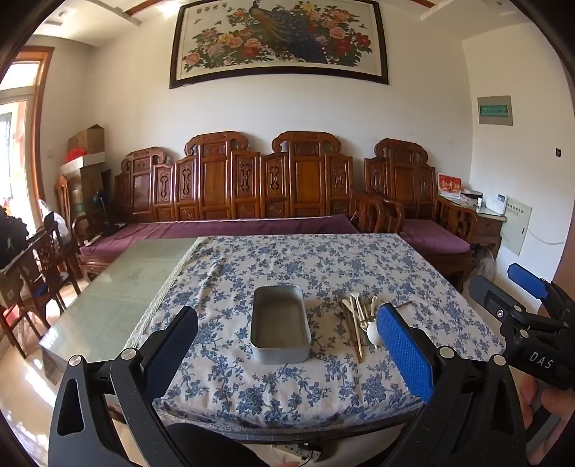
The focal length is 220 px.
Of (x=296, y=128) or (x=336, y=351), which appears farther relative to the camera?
(x=296, y=128)

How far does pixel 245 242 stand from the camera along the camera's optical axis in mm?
940

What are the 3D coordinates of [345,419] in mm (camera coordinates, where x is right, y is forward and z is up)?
(108, 307, -326)

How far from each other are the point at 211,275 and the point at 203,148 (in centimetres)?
123.7

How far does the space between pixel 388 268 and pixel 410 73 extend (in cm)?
179.9

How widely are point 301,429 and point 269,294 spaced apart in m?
0.35

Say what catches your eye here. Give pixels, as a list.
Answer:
- large framed peacock painting (279, 41)

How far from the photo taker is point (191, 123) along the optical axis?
1459 millimetres

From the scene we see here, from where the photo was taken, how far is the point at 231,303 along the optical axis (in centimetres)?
57.9

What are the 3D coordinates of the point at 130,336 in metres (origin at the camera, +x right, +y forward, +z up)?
(-0.398, 0.422, -0.235)

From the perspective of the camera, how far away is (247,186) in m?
1.58

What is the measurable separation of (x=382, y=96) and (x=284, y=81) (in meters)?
0.80

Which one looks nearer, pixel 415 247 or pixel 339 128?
pixel 415 247

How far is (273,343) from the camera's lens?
0.46m

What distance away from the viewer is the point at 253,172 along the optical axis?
5.124 ft

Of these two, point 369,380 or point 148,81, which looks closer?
point 369,380

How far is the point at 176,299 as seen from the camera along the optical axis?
1.893 ft

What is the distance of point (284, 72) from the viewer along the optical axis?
1.31 meters
